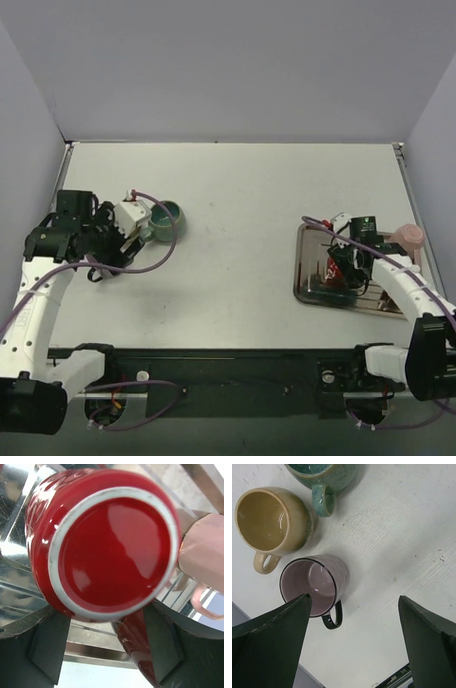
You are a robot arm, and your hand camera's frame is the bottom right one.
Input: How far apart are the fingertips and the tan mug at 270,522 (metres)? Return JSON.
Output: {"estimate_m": 0.234}
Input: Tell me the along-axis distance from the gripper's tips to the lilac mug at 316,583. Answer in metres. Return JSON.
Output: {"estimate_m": 0.128}
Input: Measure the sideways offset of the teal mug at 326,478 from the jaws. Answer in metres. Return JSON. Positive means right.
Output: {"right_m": -0.040}
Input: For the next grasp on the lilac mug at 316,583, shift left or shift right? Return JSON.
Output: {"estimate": "left"}
